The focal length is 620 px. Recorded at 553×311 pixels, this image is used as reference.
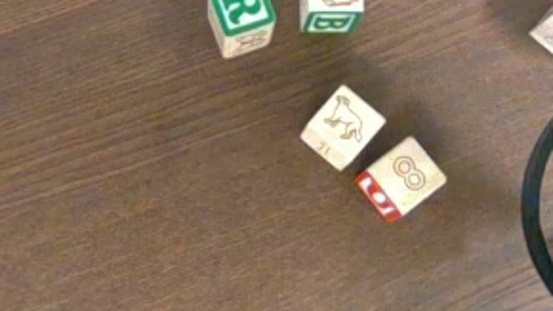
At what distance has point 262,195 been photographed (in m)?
0.35

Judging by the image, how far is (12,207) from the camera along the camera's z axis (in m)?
0.34

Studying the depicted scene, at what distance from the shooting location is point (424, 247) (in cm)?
35.5

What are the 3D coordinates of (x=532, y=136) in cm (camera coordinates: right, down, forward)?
(14.5, -1.0, 37.6)

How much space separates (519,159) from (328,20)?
0.442 feet

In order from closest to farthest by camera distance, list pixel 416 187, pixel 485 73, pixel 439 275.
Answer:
pixel 416 187, pixel 439 275, pixel 485 73

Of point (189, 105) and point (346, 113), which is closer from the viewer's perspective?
point (346, 113)

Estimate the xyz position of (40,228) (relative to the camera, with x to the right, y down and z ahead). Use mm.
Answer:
(-133, 40, 334)

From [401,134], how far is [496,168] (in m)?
0.06

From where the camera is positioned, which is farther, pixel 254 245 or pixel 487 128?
pixel 487 128

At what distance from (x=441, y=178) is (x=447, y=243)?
0.147 ft

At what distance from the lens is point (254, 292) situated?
1.113 feet

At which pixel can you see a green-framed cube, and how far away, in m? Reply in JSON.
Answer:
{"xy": [243, 12], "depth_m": 0.341}

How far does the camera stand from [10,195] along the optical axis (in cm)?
33.6

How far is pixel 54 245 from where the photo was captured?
0.33 meters

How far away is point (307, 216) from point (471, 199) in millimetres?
93

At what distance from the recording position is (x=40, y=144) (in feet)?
1.13

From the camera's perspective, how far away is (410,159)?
33.3 cm
